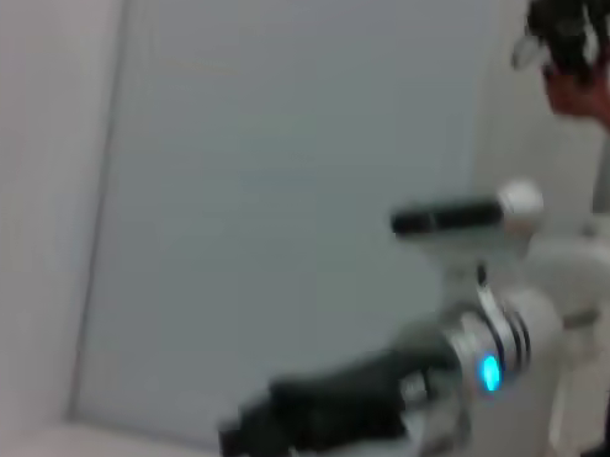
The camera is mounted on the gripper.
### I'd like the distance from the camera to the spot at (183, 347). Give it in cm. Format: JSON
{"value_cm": 79.1}

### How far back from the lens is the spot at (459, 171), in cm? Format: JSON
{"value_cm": 76.2}

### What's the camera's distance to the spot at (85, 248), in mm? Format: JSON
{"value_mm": 787}

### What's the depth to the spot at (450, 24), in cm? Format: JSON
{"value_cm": 75.7}

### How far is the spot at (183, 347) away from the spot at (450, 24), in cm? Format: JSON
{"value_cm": 43.0}

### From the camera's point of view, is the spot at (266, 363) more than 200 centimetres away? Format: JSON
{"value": false}

